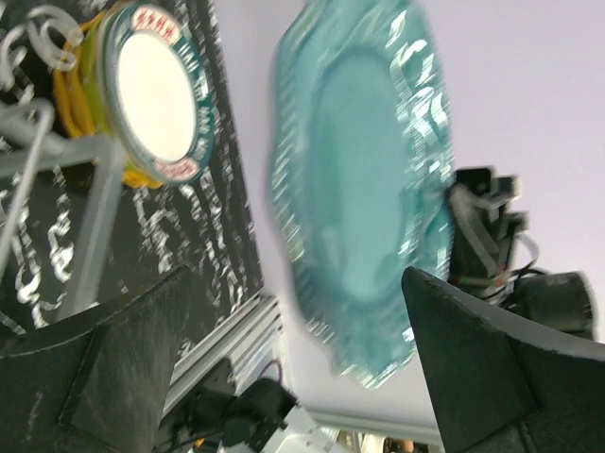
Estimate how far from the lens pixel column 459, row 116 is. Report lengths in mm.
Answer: 601mm
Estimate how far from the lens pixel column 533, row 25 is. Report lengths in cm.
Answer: 54cm
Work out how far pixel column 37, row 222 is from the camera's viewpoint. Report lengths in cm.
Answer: 36cm
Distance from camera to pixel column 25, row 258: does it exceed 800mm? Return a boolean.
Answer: false
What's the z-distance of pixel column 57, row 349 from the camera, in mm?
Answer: 67mm
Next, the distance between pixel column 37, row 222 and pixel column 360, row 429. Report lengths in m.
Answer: 0.73m
